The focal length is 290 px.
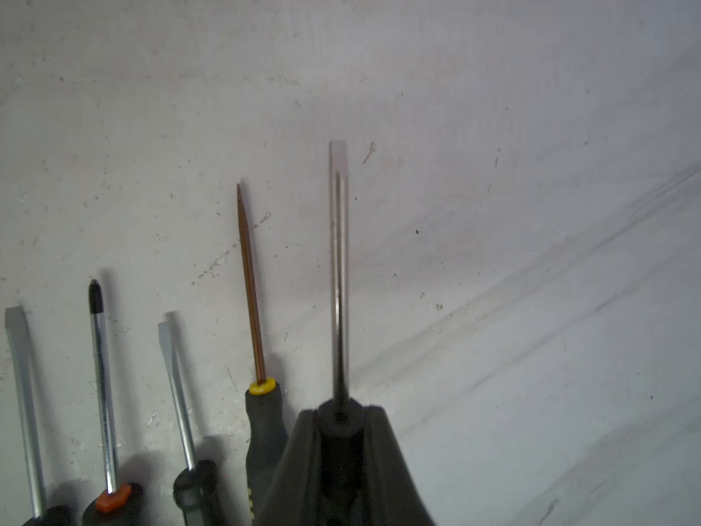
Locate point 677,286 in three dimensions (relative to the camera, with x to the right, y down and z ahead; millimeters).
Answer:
(204, 14, 193)

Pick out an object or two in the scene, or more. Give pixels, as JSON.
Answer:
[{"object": "screwdriver", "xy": [339, 273]}]

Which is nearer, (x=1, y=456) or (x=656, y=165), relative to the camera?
(x=1, y=456)

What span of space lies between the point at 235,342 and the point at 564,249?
0.650 feet

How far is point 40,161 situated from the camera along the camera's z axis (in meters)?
0.142

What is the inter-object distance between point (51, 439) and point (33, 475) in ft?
0.051

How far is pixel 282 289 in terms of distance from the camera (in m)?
0.162

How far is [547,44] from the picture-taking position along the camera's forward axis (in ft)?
0.564

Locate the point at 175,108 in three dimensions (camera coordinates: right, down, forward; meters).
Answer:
(-0.091, -0.075, 0.149)

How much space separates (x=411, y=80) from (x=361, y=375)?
0.157m

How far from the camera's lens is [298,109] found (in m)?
0.157

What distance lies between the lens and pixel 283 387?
6.52 inches

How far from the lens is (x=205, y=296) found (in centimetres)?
15.7

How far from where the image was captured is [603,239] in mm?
184

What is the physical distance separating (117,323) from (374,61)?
19.1 cm

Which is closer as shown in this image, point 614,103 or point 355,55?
point 355,55

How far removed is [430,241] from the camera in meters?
0.171
